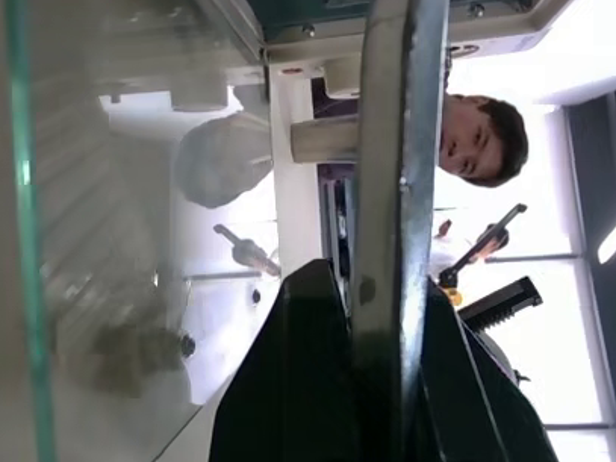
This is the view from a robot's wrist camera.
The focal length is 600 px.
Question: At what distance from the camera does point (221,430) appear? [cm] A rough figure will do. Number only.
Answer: 6

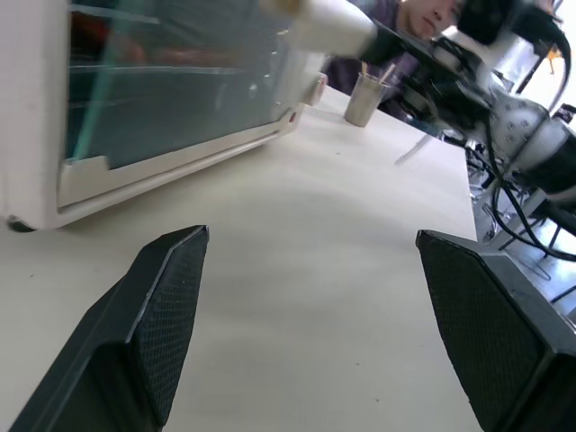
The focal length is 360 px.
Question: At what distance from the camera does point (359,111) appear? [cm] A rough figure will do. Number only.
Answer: 61

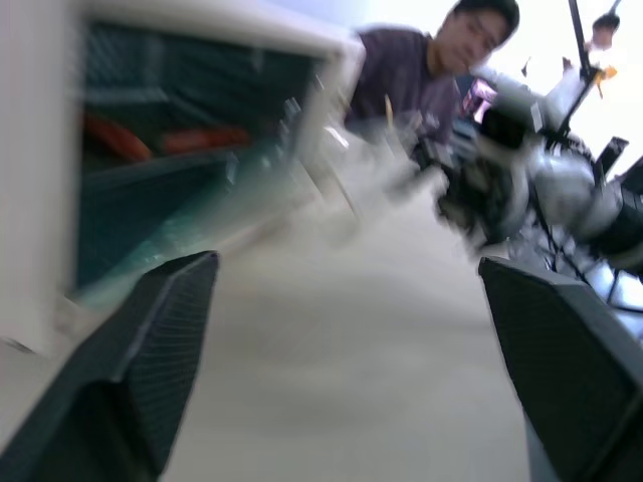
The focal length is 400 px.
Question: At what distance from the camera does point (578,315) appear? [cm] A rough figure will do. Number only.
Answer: 7

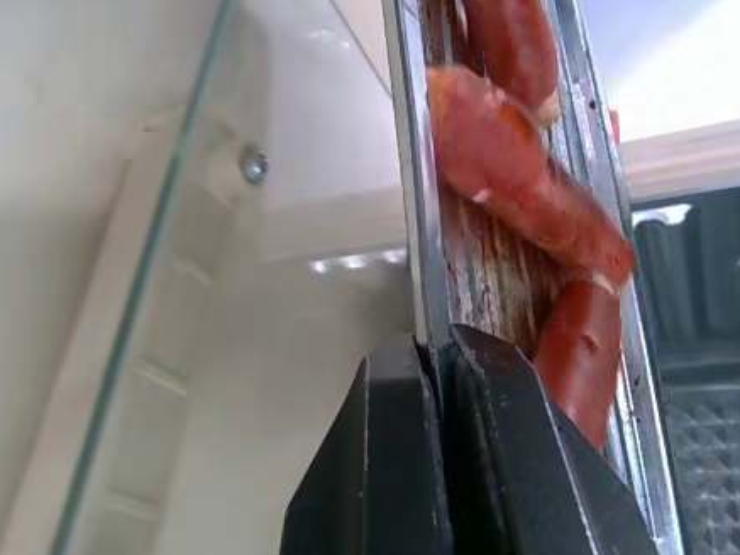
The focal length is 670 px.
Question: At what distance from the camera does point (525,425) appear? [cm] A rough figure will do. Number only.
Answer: 7

